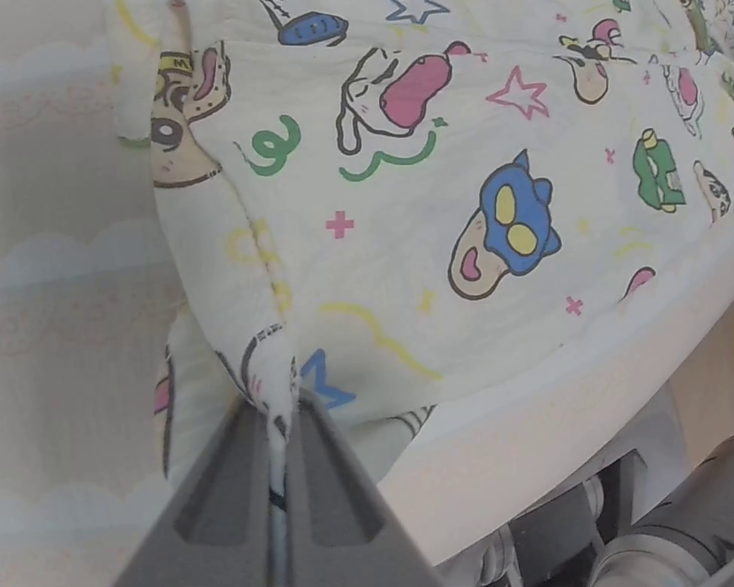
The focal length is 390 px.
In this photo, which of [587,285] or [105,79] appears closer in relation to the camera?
[105,79]

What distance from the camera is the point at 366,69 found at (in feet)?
0.366

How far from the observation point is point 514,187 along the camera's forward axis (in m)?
0.132

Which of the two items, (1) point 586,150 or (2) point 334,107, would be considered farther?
(1) point 586,150

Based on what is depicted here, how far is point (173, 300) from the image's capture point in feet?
0.360

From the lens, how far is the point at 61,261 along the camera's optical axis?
0.097 meters

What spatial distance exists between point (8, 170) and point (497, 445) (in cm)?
19.7

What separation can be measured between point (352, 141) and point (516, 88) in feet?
0.237

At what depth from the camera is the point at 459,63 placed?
0.123m

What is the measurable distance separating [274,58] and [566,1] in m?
0.202

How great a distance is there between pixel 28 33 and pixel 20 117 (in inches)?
1.53

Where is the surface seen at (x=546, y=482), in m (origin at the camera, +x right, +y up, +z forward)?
(0.075, -0.080, 0.160)

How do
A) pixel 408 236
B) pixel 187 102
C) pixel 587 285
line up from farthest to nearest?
pixel 587 285 → pixel 408 236 → pixel 187 102

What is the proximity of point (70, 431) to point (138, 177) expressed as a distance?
8.2 cm

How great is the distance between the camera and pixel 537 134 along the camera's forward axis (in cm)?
13.7

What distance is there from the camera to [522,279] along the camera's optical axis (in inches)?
5.19

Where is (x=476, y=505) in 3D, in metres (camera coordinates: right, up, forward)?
(0.043, -0.080, 0.147)

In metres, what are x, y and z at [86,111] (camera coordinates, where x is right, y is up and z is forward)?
(-0.093, 0.058, 0.100)

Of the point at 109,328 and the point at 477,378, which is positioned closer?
the point at 109,328

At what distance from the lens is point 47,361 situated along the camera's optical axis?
9.5cm

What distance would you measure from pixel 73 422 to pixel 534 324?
0.477 feet

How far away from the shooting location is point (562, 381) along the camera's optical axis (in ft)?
0.518

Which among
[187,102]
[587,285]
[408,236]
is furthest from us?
[587,285]
